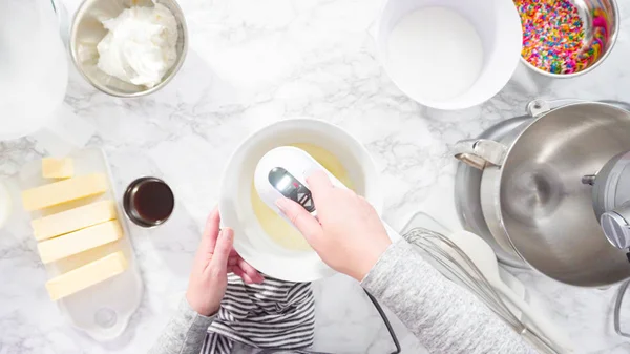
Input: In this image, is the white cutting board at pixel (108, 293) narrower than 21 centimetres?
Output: Yes
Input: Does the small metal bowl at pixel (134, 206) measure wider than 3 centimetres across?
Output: Yes
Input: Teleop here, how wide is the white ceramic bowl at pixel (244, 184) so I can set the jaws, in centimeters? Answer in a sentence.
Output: Side to side, the width of the white ceramic bowl at pixel (244, 184) is about 20.5 centimetres.
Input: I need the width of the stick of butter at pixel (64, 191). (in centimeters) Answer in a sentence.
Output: The stick of butter at pixel (64, 191) is approximately 3.0 centimetres in width.
